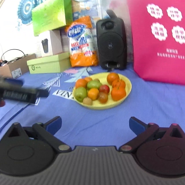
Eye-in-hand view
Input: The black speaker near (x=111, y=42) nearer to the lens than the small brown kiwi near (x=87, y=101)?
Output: No.
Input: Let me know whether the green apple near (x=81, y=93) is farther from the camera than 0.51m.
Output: No.
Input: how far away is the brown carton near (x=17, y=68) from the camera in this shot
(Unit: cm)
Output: 63.2cm.
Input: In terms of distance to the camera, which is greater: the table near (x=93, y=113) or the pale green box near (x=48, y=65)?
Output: The pale green box.
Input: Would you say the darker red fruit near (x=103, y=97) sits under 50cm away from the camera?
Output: Yes.
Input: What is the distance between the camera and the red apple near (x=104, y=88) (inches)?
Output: 12.6in.
